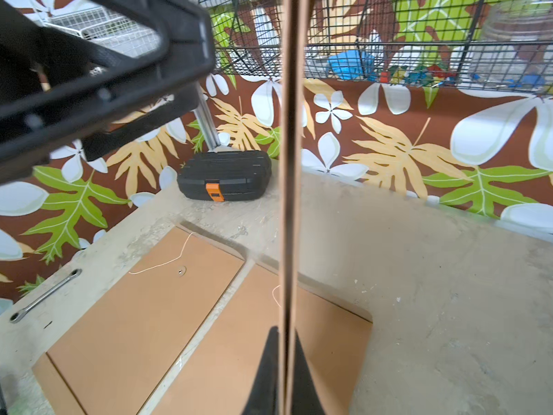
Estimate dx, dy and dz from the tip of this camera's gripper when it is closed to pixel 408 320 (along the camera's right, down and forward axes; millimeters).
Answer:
(206, 115, 268)

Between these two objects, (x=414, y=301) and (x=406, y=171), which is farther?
(x=406, y=171)

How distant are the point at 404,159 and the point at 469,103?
5.82 inches

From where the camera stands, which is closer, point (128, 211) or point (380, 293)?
point (380, 293)

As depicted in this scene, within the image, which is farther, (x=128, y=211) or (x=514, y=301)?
(x=128, y=211)

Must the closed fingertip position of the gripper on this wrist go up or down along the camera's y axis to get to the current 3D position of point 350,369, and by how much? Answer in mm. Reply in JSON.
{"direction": "down", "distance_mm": 166}

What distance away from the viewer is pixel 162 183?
80.6cm

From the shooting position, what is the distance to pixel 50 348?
443mm

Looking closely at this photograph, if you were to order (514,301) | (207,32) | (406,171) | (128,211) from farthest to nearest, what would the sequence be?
1. (128,211)
2. (406,171)
3. (514,301)
4. (207,32)

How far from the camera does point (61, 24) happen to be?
1.637ft

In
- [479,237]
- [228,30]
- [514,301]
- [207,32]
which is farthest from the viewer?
[228,30]

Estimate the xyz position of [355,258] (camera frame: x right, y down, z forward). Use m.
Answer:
(0.156, 0.092, 0.454)

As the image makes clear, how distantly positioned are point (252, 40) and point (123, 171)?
1.634ft

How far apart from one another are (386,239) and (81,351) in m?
0.61

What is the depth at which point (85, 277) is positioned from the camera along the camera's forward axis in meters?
0.55

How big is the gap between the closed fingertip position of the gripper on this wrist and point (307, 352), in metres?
0.31

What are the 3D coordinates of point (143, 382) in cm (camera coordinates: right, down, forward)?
(-21.1, 25.9, 37.4)

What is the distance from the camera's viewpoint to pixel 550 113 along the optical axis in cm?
33.8

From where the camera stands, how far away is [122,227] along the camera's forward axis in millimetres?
654

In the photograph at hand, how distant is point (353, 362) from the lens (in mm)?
336

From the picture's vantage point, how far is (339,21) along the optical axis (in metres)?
0.42

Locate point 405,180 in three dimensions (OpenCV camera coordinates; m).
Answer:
(0.306, -0.060, 0.544)

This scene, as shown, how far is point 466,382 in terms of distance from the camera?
301 millimetres

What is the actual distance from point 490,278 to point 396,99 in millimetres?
339

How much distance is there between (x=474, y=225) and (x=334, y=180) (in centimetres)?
30.6

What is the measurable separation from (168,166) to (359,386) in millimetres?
776

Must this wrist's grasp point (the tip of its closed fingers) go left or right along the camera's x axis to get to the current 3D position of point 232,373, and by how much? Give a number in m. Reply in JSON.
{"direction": "left", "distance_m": 0.069}
